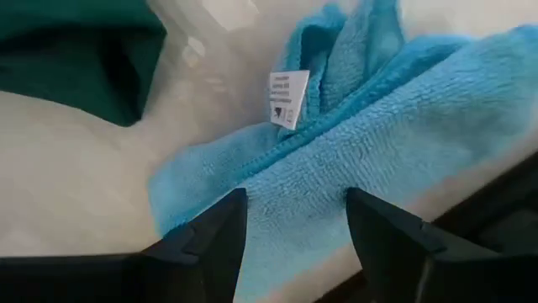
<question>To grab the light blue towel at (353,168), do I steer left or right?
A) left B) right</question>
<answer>B</answer>
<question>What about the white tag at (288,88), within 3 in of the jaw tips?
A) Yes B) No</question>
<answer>A</answer>
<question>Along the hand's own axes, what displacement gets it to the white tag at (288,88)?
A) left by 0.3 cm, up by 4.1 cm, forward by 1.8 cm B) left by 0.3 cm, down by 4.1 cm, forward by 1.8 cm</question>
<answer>A</answer>
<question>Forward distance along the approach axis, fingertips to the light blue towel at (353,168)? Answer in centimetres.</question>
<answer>0.7 cm</answer>
